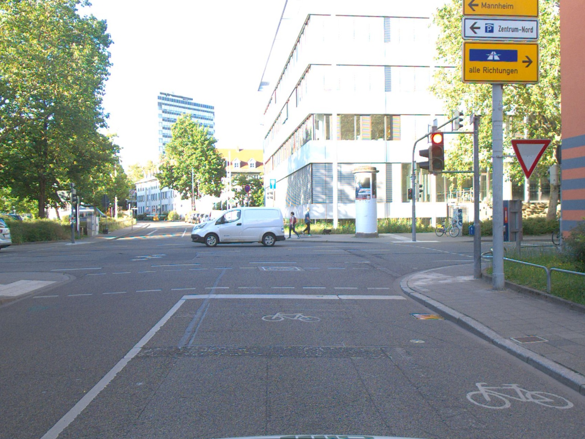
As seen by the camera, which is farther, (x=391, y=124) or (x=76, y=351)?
(x=391, y=124)

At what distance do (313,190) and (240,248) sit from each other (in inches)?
872

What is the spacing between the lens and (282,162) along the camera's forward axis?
69221 mm

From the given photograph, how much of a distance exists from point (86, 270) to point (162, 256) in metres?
4.74

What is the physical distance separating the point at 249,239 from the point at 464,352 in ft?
71.1

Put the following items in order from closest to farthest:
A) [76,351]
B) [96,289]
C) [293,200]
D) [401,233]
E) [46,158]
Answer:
[76,351], [96,289], [401,233], [46,158], [293,200]

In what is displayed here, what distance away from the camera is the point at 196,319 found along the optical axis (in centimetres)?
886

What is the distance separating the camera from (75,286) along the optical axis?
1385cm

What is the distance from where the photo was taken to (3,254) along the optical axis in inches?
1003

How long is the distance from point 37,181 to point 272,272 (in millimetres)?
34764

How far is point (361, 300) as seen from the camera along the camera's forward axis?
11.1m

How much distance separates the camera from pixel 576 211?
16.7 meters

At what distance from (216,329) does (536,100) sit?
1160 inches

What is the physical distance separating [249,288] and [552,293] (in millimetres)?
5834

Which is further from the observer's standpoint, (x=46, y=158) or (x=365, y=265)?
(x=46, y=158)

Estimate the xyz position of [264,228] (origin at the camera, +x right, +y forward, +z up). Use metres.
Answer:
(-1.31, 28.23, -0.41)

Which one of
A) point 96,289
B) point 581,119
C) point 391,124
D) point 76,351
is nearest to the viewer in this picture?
point 76,351

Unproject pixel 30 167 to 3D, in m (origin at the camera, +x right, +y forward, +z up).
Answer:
(-21.31, 48.06, 4.07)

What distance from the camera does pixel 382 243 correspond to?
94.8 feet

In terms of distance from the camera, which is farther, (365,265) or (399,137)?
(399,137)

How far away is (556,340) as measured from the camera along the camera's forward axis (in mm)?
7135

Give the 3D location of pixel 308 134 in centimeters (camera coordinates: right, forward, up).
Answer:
(129, 4944, 679)

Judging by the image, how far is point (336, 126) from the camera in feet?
142
